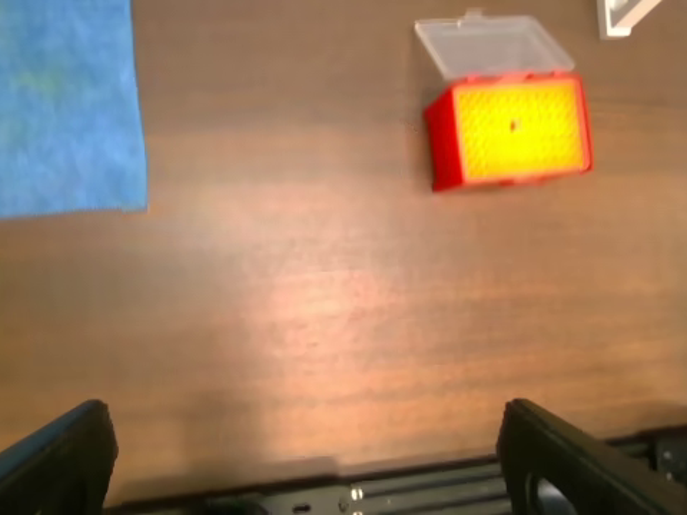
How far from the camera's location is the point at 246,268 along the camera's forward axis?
0.405 metres

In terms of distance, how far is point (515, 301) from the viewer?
1.538ft

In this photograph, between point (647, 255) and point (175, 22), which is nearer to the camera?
point (175, 22)

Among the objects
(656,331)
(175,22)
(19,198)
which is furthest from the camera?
(656,331)

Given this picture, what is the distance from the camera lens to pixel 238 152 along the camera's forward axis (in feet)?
1.332

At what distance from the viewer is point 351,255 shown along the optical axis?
1.407 feet

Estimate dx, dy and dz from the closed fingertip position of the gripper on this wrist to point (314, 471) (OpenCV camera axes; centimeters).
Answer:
(-1.7, 15.6, 31.9)

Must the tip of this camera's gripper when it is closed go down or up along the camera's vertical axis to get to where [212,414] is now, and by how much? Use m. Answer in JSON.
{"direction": "down", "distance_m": 0.100}

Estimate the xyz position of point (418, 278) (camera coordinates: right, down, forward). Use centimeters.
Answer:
(6.9, 1.9, 44.4)

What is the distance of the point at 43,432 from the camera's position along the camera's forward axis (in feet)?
0.250

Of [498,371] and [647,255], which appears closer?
[498,371]

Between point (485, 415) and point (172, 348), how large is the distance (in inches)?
11.79

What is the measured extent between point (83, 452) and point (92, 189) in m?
0.346

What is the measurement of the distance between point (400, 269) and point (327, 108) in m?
0.164

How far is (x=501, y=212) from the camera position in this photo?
468 mm

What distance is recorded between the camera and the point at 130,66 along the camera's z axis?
382mm

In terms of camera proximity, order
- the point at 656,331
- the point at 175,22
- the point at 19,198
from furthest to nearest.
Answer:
1. the point at 656,331
2. the point at 175,22
3. the point at 19,198

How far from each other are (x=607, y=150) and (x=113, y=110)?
1.569ft

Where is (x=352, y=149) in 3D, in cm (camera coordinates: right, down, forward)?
(0.8, -10.0, 43.2)

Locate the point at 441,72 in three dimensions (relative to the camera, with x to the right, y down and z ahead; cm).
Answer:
(9.2, -17.8, 45.6)

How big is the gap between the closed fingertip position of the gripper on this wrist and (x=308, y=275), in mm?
324

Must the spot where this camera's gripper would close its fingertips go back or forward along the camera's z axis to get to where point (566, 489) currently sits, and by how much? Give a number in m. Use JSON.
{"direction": "back", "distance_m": 0.025}

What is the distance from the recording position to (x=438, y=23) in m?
0.454

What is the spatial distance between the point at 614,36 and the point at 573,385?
0.354 m

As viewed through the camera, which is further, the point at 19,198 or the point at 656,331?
the point at 656,331

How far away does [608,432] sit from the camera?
0.490 meters

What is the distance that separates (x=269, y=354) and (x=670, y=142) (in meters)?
0.466
